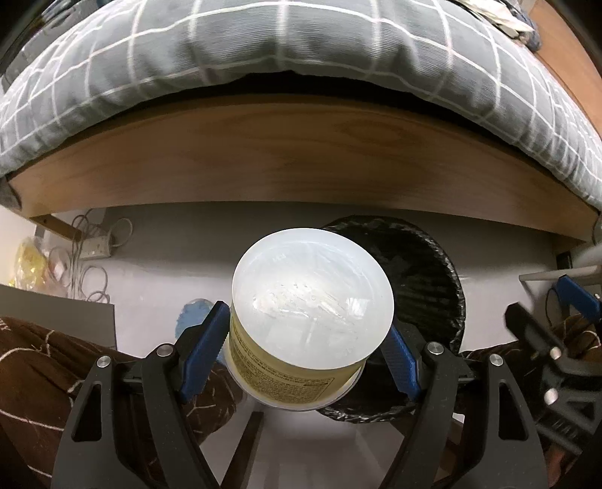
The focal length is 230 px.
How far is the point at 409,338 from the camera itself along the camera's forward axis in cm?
8.1

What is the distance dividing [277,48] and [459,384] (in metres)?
0.16

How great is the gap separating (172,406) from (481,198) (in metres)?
0.38

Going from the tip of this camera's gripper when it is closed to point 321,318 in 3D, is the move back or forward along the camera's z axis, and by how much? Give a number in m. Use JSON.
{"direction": "back", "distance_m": 0.049}

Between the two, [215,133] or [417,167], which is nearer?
[215,133]

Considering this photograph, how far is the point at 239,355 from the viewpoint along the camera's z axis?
95 mm

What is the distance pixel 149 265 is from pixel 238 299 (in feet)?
1.89

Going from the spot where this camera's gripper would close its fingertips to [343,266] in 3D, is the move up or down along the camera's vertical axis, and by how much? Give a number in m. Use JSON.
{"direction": "up", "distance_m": 0.027}

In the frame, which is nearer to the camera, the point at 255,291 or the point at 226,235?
the point at 255,291

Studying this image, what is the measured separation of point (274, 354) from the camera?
73 mm

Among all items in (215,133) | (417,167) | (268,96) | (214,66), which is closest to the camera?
(214,66)

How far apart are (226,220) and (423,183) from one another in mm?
456

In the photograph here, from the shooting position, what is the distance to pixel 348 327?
0.262ft

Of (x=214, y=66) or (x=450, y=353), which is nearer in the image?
(x=450, y=353)

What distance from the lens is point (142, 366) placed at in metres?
0.06

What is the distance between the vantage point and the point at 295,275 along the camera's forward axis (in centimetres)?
9.0

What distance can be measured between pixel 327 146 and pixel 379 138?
0.155 feet

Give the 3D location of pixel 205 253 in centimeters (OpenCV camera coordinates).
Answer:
(-22.7, 1.6, 53.6)

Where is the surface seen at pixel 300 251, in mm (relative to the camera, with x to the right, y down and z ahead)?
(1, 2, 97)

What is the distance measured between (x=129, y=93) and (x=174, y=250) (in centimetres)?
49.7

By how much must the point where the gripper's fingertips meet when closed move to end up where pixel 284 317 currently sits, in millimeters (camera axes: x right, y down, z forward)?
(-5, -9, -50)

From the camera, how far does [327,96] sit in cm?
14.1

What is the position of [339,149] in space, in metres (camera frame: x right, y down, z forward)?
(0.037, -0.089, 0.196)

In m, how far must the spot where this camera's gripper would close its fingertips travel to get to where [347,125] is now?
0.14

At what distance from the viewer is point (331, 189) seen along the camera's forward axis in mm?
273

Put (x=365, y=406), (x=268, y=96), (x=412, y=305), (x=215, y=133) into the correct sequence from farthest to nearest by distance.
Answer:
(x=412, y=305)
(x=365, y=406)
(x=215, y=133)
(x=268, y=96)

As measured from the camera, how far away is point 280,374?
7.9 centimetres
